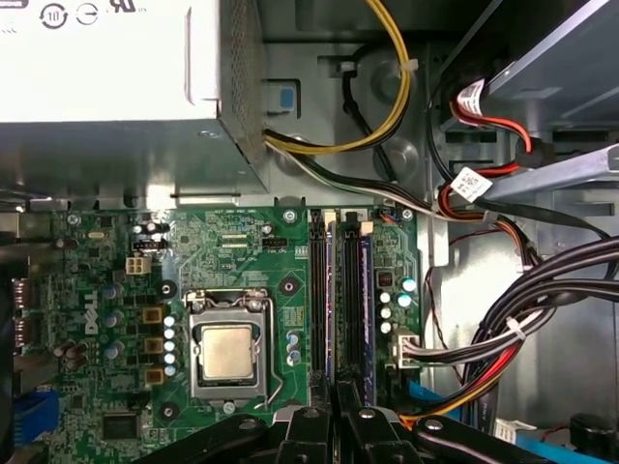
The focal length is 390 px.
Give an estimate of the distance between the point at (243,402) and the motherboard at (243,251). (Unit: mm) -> About 92mm, straight-line.
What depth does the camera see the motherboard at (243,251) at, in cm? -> Close to 23.7cm.
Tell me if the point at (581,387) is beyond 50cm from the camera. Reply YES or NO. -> NO
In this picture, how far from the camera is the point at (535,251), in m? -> Around 0.201m.
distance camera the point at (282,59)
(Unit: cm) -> It's about 25.0cm away.
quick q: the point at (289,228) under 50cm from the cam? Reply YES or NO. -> YES
